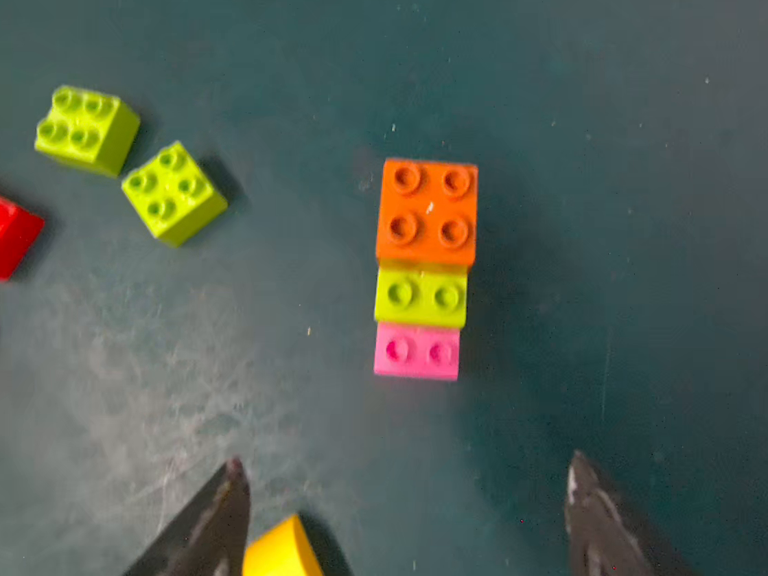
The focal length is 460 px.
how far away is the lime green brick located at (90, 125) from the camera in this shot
232 mm
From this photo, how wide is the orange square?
32 mm
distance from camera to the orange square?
156 mm
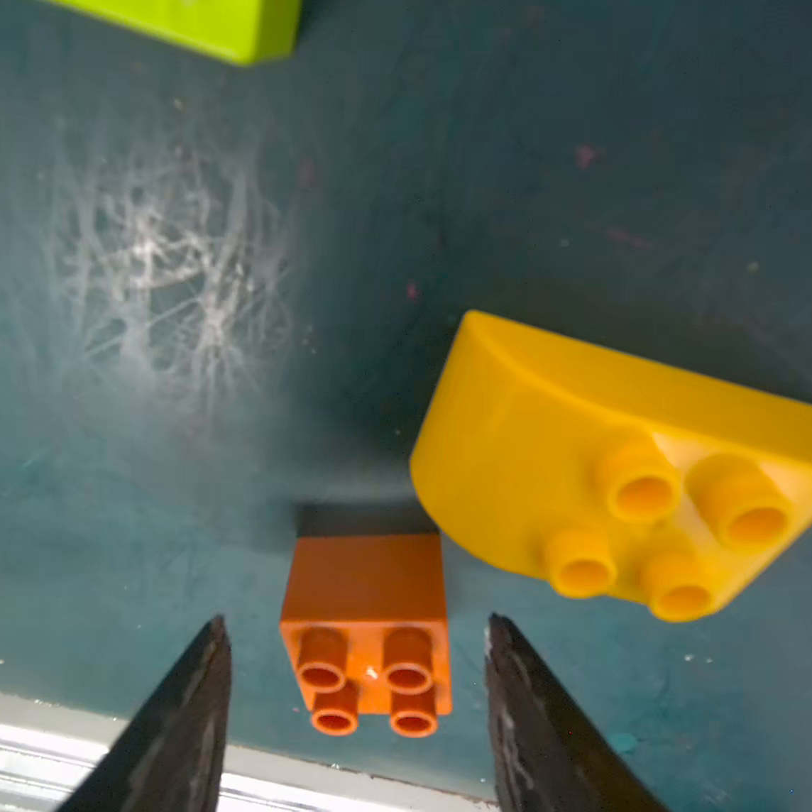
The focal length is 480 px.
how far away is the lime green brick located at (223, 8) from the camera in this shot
46 mm
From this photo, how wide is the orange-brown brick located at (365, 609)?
32 mm
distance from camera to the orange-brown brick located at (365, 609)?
91 mm
